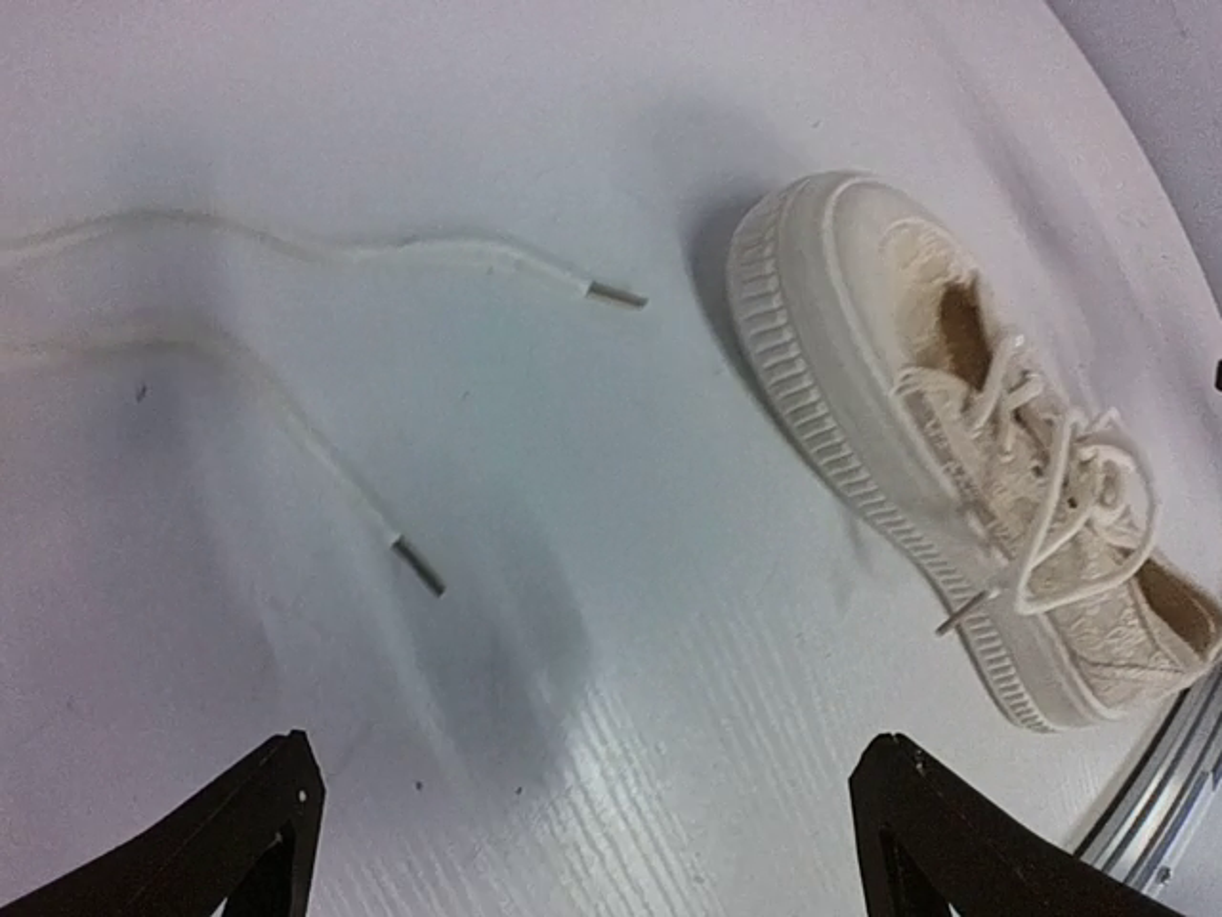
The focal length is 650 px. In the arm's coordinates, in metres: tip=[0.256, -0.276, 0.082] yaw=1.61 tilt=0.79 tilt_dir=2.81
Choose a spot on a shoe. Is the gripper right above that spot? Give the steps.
Shoe: at (892, 373)
Spot straight below the gripper: (499, 715)
Error right in the image ≈ 0.108 m
Error up in the image ≈ 0.096 m
Image right, in the arm's axes = (cos(yaw), sin(yaw)) = (cos(1.61), sin(1.61)) = (-0.039, 0.999)
Image up, in the arm's axes = (-sin(yaw), cos(yaw)) = (-0.999, -0.039)
Move = error right × image right + error up × image up = 0.108 × (-0.039, 0.999) + 0.096 × (-0.999, -0.039) = (-0.100, 0.104) m
Goal = tip + move = (0.256, -0.276) + (-0.100, 0.104) = (0.156, -0.172) m
Length of the move = √((-0.100)² + 0.104²) = 0.144 m
Lined up (within 0.02 m)? 0.144 ≥ 0.02, so no
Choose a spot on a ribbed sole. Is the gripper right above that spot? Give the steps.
Ribbed sole: at (778, 362)
Spot straight below the gripper: (499, 715)
Error right in the image ≈ 0.081 m
Error up in the image ≈ 0.104 m
Image right, in the arm's axes = (cos(yaw), sin(yaw)) = (cos(1.61), sin(1.61)) = (-0.039, 0.999)
Image up, in the arm's axes = (-sin(yaw), cos(yaw)) = (-0.999, -0.039)
Move = error right × image right + error up × image up = 0.081 × (-0.039, 0.999) + 0.104 × (-0.999, -0.039) = (-0.107, 0.077) m
Goal = tip + move = (0.256, -0.276) + (-0.107, 0.077) = (0.149, -0.199) m
Length of the move = √((-0.107)² + 0.077²) = 0.132 m
Lined up (within 0.02 m)? 0.132 ≥ 0.02, so no
